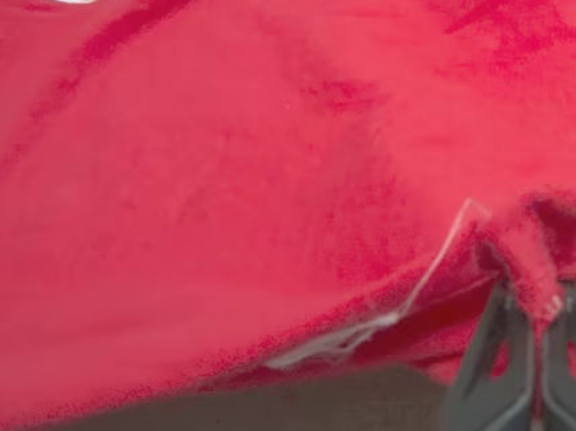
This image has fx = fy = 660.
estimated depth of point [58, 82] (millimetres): 368
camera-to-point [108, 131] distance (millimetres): 328
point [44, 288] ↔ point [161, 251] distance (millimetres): 44
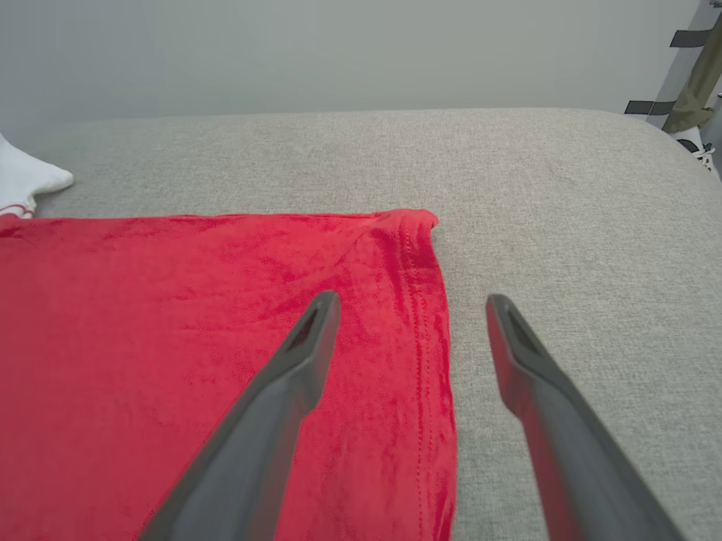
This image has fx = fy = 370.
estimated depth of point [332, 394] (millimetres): 171
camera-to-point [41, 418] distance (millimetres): 180
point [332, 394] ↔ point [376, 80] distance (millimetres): 485
